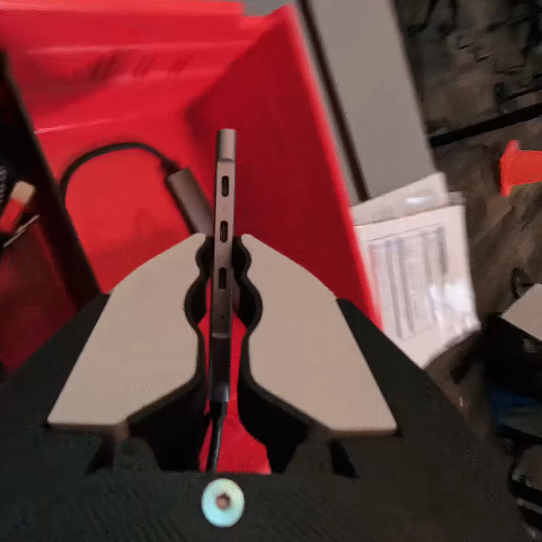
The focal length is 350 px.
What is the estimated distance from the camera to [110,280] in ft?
0.71

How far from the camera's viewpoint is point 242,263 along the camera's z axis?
124mm

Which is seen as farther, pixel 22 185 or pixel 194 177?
pixel 194 177

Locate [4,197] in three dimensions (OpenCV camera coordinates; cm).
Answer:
(-10.3, -2.9, 12.2)

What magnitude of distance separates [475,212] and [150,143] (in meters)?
2.55

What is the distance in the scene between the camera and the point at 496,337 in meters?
2.34

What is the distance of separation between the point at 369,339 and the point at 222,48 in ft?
0.59

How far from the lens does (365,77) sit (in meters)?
0.41

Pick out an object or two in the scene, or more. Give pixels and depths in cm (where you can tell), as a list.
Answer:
- black divider [41, 184]
- slim grey USB hub [224, 202]: 13.4 cm
- red bin [123, 57]: 15.6 cm

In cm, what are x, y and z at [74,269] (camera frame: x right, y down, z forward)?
(-9.7, -0.1, 16.1)

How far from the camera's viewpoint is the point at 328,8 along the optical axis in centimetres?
37.0

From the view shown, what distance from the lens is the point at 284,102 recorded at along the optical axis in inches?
8.18

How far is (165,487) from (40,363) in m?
0.04

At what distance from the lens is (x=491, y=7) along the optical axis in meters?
2.67

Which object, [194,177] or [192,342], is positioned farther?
[194,177]

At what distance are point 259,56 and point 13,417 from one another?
21.4cm

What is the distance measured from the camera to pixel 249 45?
0.20 meters
